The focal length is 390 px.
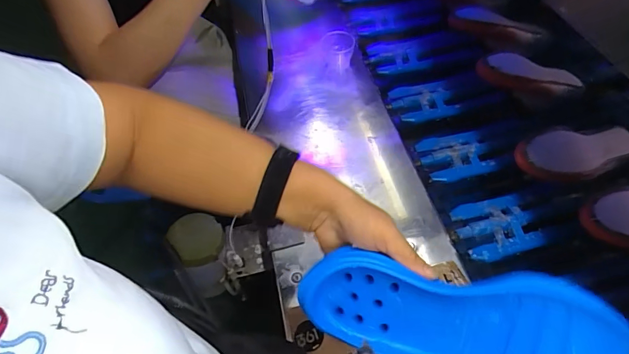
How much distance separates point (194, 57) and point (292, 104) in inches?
10.85

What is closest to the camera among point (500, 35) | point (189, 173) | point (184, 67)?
point (189, 173)

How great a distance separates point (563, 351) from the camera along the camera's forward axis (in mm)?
283

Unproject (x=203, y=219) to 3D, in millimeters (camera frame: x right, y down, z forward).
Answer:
(-153, 59, 564)

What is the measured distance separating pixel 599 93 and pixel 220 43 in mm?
798

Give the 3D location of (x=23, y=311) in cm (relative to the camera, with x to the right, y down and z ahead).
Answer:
(-11.4, 5.3, 16.8)

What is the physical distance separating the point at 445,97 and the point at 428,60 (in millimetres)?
115

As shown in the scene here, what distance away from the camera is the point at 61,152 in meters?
0.243

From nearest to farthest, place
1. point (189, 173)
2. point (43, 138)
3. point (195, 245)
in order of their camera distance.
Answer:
point (43, 138)
point (189, 173)
point (195, 245)

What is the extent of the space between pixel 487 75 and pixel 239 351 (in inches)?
20.88

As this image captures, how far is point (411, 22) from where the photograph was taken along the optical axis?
2.885 feet

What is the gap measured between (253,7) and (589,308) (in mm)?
841

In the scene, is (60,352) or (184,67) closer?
(60,352)

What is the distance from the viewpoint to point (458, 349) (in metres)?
0.307

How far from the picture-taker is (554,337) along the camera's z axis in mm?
285

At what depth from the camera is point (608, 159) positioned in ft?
1.790

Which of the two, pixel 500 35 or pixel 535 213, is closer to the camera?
pixel 535 213

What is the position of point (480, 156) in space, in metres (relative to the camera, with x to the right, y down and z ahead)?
(0.288, -0.036, 0.642)

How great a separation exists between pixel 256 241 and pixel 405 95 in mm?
389

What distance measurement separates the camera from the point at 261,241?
59.9cm

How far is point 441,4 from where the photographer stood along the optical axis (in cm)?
83.5

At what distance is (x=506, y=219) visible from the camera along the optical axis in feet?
1.842

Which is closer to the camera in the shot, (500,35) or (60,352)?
(60,352)
